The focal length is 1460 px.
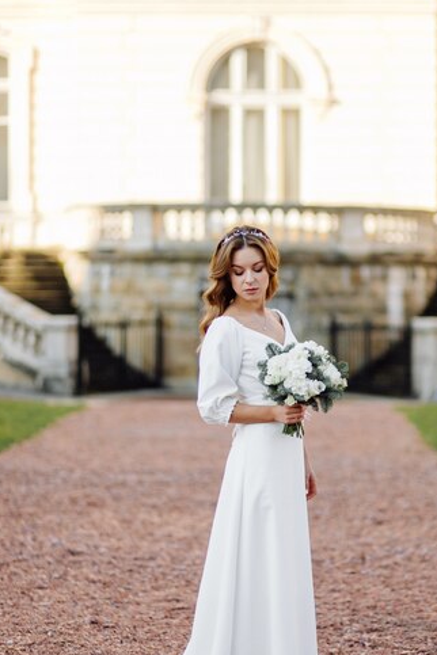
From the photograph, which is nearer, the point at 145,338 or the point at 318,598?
the point at 318,598

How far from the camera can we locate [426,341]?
1890 centimetres

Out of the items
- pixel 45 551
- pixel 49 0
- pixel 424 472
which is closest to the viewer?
pixel 45 551

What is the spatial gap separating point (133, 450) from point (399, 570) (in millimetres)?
5424

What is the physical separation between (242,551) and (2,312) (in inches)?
559

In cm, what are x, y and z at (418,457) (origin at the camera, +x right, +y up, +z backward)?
(169, -110, -1229)

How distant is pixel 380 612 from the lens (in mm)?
6729

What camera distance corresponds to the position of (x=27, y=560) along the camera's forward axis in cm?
786

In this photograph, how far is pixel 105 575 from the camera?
24.7 feet

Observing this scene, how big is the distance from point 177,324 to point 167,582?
13.1 metres

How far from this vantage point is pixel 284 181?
2351 cm

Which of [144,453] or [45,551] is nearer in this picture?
[45,551]

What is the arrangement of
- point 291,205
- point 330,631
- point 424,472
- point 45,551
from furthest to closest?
point 291,205 → point 424,472 → point 45,551 → point 330,631

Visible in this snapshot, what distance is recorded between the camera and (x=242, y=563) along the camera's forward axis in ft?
16.5

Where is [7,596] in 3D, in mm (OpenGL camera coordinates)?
(-1009, -1284, -6988)

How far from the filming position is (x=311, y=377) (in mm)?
5000

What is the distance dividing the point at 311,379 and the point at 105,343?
1531cm

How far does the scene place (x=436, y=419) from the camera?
1527 centimetres

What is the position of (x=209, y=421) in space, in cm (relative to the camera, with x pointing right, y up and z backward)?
(-3, -33, -512)

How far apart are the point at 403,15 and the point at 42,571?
16.9 metres

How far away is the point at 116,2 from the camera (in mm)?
22737

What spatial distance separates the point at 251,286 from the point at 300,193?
18.4m
